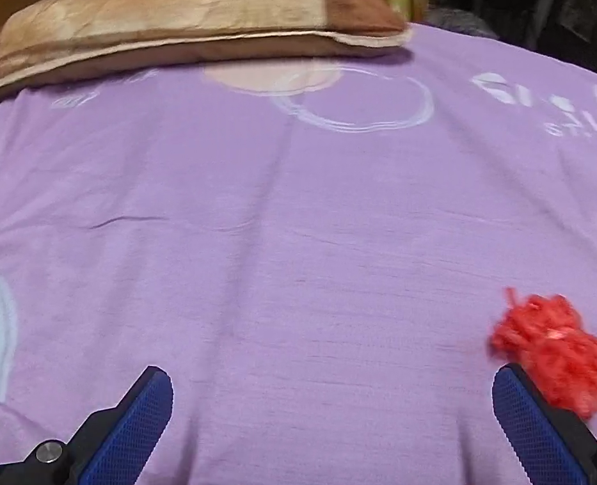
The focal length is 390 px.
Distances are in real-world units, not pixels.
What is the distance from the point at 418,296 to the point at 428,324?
0.017 metres

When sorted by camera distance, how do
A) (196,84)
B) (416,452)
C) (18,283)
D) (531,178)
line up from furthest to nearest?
(196,84), (531,178), (18,283), (416,452)

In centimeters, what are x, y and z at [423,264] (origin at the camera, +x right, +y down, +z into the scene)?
(6.5, 1.1, 19.7)

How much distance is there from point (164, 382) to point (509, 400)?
0.101m

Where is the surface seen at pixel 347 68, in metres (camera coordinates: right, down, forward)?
(0.049, -0.184, 0.384)

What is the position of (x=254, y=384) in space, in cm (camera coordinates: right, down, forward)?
(-1.9, 5.7, 15.2)

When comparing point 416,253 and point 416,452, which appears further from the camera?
point 416,253

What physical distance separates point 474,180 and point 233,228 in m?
0.165

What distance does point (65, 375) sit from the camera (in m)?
0.150

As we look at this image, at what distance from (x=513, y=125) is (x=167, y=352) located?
1.105 ft

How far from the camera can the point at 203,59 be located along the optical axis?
15.15 inches

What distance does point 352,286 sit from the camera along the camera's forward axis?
0.616 feet

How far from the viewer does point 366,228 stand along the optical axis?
8.50 inches

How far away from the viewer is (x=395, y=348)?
164 mm

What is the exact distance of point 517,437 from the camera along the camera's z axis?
88mm

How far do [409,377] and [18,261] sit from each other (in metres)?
0.227

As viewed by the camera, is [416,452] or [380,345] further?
[380,345]

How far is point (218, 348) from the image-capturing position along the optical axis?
0.164 meters

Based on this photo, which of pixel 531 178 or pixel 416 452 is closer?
pixel 416 452

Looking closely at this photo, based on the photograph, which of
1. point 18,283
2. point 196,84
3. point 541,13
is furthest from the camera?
point 541,13

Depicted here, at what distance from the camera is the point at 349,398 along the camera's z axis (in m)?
0.148

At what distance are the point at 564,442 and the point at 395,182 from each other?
19.9 cm

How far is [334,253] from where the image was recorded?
20.3 centimetres
